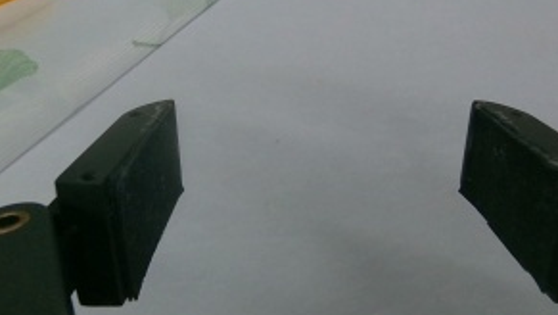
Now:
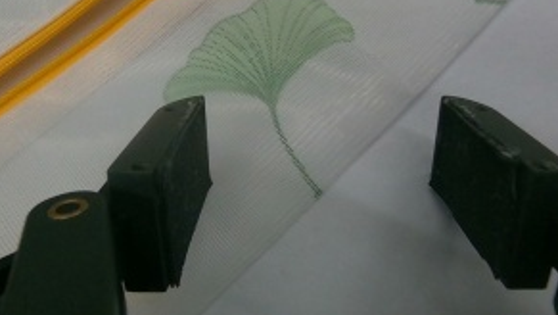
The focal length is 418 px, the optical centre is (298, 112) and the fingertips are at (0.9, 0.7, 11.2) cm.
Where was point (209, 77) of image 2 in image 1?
out of view
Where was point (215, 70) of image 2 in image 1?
out of view
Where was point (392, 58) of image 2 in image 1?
[66, 84]
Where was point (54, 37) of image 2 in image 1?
out of view
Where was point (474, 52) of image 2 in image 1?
[128, 77]
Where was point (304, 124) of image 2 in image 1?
out of view
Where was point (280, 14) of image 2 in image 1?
out of view
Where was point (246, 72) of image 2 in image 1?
out of view
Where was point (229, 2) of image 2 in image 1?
out of view
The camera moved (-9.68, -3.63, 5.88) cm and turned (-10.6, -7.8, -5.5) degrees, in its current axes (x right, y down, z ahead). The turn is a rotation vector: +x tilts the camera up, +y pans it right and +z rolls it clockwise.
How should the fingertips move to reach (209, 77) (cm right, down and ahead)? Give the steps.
Same point in image 1: out of view, so can't triangulate
Estimated depth ≈ 12.1 cm
Right of the camera = (x - centre x) * depth / focal length = (209 - 298) * 12.1 / 418 = -2.6 cm
Down from the camera = (y - centre y) * depth / focal length = (77 - 112) * 12.1 / 418 = -1.0 cm
Offset = (right, down, depth) - fingertips = (-2.6, -1.0, 12.1) - (0.9, 0.7, 11.2) = (-3.5, -1.7, 0.9) cm
If I closed now, would that point be between the fingertips? maybe
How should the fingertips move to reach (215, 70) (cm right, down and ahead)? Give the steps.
Same point in image 1: out of view, so can't triangulate
Estimated depth ≈ 12.2 cm
Right of the camera = (x - centre x) * depth / focal length = (215 - 298) * 12.2 / 418 = -2.4 cm
Down from the camera = (y - centre y) * depth / focal length = (70 - 112) * 12.2 / 418 = -1.2 cm
Offset = (right, down, depth) - fingertips = (-2.4, -1.2, 12.2) - (0.9, 0.7, 11.2) = (-3.3, -1.9, 1.0) cm
If I closed now, would that point be between the fingertips? no
